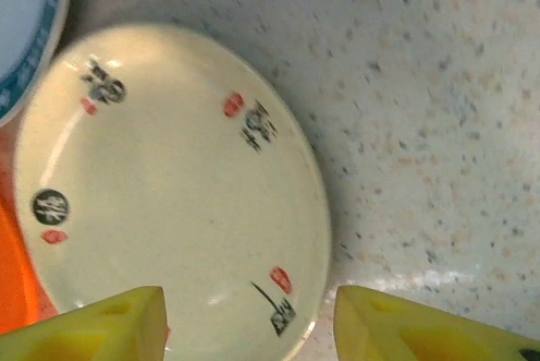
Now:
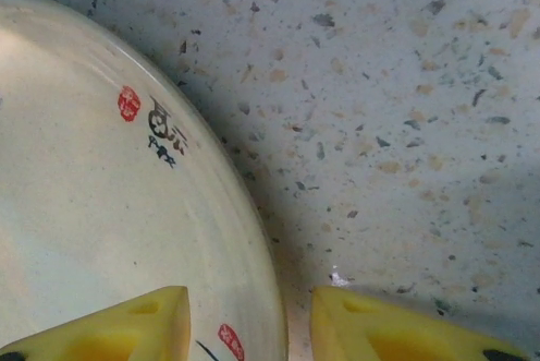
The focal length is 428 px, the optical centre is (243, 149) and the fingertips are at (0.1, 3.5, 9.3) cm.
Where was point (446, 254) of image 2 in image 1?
[436, 219]
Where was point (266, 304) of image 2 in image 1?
[316, 247]
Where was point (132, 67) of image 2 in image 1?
[248, 79]
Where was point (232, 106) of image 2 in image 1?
[305, 114]
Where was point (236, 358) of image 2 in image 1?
[284, 291]
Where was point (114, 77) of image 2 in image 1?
[227, 85]
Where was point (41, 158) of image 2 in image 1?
[149, 140]
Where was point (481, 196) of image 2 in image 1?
[460, 182]
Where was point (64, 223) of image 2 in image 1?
[156, 189]
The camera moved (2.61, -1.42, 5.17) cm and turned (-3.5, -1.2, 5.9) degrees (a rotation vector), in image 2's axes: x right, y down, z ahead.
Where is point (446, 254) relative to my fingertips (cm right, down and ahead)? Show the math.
Same point in image 1: (436, 219)
Lens distortion: small
With the camera's turn undone = (436, 219) rotated by (3.5, 1.2, -5.9) degrees = (450, 172)
Shift in y = 172 − 254 = -82 px
Pixels from centre = 172 − 149 = 23 px
Depth = (focal length × move down − pixels from centre × move ahead) ÷ shift = (428 × (-1.42) − 23 × 5.17) ÷ (-82) = (-607.76 − 118.91) ÷ (-82) = -726.67 ÷ (-82) = 8.9 cm
Right of the camera = (x − centre x) × depth ÷ focal length = (446 − 243) × 8.9 ÷ 428 = 4.2 cm
Down from the camera = (y − centre y) × depth ÷ focal length = (254 − 149) × 8.9 ÷ 428 = 2.2 cm
From the fingertips = (right, down, depth) − fingertips = (4.2, 2.2, 8.9) − (0.1, 3.5, 9.3) = (4.1, -1.3, -0.4) cm
Would closing now pinch that exact spot? maybe
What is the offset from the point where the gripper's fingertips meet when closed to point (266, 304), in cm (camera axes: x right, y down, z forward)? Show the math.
Same point in image 1: (316, 247)
Lens distortion: small
With the camera's turn undone = (316, 247) rotated by (3.5, 1.2, -5.9) degrees = (333, 212)
Shift in y = 212 − 304 = -92 px
Pixels from centre = 212 − 149 = 63 px
Depth = (focal length × move down − pixels from centre × move ahead) ÷ shift = (428 × (-1.42) − 63 × 5.17) ÷ (-92) = (-607.76 − 325.71) ÷ (-92) = -933.47 ÷ (-92) = 10.1 cm
Right of the camera = (x − centre x) × depth ÷ focal length = (266 − 243) × 10.1 ÷ 428 = 0.5 cm
Down from the camera = (y − centre y) × depth ÷ focal length = (304 − 149) × 10.1 ÷ 428 = 3.7 cm
From the fingertips = (right, down, depth) − fingertips = (0.5, 3.7, 10.1) − (0.1, 3.5, 9.3) = (0.4, 0.2, 0.8) cm
Would closing now pinch that exact spot? maybe
